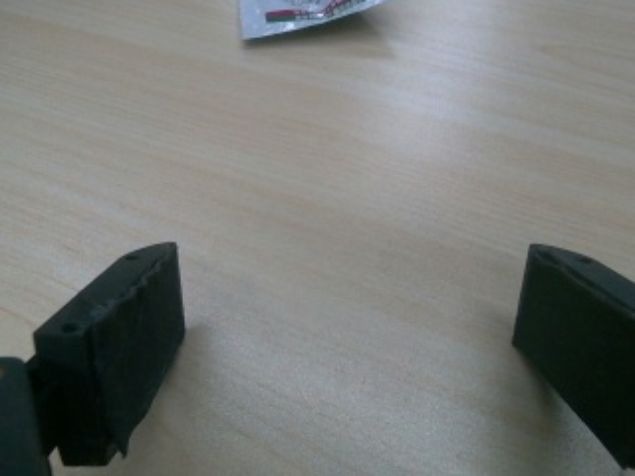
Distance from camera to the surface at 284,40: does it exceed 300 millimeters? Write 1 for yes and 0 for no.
0
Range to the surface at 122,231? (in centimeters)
12.1 centimeters
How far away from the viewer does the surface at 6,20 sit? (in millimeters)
187 millimeters
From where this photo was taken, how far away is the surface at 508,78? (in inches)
6.6 inches
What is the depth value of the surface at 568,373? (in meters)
0.076 meters
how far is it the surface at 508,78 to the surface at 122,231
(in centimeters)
15.0 centimeters
